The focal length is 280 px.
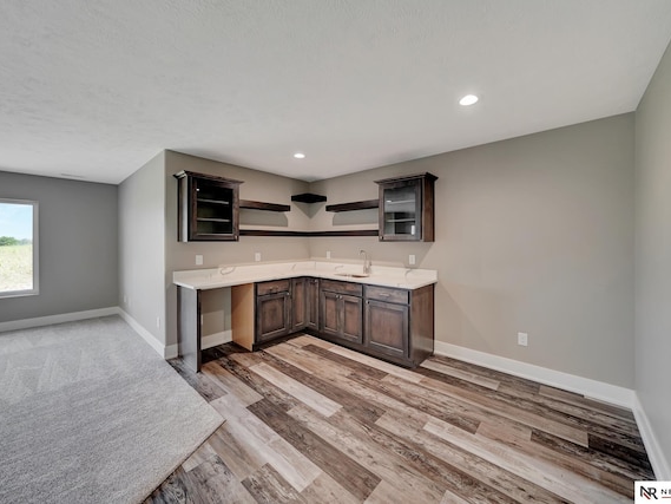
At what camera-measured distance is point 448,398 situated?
2518 mm

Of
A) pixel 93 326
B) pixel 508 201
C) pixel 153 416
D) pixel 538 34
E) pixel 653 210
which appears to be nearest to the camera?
pixel 538 34

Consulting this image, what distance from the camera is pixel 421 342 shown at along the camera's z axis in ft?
10.6

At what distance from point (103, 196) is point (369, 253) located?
5.05 m

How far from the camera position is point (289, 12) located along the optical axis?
4.50 ft

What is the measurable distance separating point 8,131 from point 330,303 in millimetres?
3808

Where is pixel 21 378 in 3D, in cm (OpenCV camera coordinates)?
(-323, 130, 304)

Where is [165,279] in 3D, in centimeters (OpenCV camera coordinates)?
(-198, 32, 340)

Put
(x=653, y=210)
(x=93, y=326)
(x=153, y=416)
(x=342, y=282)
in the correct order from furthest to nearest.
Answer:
(x=93, y=326)
(x=342, y=282)
(x=153, y=416)
(x=653, y=210)

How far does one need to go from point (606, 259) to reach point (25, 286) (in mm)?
7757

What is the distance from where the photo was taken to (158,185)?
11.8 feet

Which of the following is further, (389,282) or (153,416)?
(389,282)

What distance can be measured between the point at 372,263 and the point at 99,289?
5074 mm

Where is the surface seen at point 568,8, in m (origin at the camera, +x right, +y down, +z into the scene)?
(1.12, -1.16, 1.32)

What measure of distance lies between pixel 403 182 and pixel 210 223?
2519mm

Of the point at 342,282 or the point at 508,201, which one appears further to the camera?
the point at 342,282

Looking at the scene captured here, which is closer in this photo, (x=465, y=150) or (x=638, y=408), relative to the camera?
(x=638, y=408)

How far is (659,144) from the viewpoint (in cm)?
174

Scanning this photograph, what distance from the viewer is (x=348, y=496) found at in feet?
5.19

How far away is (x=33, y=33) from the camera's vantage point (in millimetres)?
1534

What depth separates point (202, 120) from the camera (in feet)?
8.53

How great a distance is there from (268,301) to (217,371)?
39.1 inches

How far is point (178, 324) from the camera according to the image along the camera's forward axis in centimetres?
350
